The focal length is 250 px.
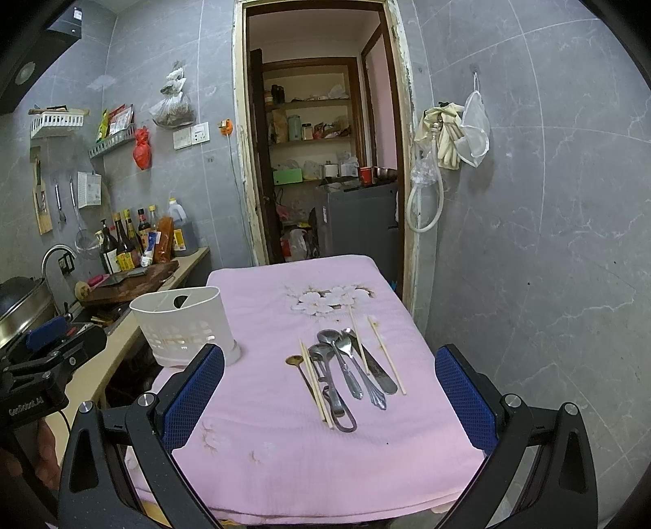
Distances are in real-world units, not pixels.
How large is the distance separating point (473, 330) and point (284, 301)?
76.9 cm

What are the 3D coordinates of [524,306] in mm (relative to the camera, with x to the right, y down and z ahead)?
(598, 97, 581)

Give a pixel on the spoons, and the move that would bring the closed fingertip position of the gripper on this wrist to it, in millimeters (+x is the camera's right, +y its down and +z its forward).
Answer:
(346, 366), offset (29, 106, 240)

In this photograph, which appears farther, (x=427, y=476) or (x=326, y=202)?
(x=326, y=202)

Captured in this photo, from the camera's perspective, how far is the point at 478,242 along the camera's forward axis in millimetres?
792

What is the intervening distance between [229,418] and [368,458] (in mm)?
188

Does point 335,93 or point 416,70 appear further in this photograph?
point 335,93

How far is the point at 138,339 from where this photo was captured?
48.8cm

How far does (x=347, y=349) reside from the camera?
15.72 inches

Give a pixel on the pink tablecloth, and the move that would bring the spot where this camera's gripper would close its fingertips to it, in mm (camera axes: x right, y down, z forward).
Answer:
(285, 468), offset (-47, 175, 81)

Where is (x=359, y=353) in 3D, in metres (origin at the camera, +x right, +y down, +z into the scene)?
(0.054, 0.129, 0.395)

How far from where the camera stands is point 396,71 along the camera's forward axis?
32.57 inches

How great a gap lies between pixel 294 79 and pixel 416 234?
1.928 meters

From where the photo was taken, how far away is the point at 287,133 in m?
1.982

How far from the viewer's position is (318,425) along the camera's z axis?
27.2cm

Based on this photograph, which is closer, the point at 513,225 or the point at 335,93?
the point at 513,225

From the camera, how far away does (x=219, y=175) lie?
91.9cm

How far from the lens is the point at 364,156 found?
6.667ft

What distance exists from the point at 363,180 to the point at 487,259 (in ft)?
3.178
